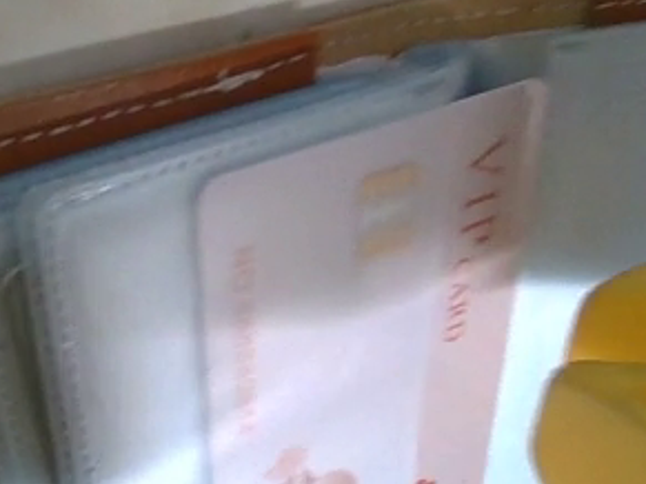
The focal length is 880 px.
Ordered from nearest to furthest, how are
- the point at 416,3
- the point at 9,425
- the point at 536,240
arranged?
the point at 9,425 → the point at 416,3 → the point at 536,240

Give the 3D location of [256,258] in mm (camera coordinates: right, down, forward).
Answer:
(-8, 2, 100)

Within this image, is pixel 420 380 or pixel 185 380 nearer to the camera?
pixel 185 380

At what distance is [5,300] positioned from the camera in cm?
8.4

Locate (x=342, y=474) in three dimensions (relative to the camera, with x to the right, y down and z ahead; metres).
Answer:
(0.003, 0.033, 0.126)

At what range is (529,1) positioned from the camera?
0.120 m

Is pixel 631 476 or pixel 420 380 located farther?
pixel 420 380

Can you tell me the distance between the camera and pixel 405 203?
0.111 metres

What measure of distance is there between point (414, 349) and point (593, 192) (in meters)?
0.036

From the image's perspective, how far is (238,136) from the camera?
3.64 inches

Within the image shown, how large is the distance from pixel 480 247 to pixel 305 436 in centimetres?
3.6

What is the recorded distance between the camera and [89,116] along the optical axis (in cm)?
8.7

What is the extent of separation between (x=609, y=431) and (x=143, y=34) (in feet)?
0.210

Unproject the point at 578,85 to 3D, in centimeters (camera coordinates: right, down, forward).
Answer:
(3.4, -2.1, 12.3)

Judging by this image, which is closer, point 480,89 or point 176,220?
point 176,220

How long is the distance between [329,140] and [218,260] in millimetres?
18

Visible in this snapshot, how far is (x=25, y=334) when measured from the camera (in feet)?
0.287

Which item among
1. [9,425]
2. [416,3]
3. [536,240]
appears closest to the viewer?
[9,425]

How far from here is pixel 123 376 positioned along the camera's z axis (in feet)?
0.312

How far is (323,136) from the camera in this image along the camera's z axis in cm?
9.9

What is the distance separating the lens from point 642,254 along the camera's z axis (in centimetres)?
14.5

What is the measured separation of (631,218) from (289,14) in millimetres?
67

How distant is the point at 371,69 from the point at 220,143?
2.5 cm
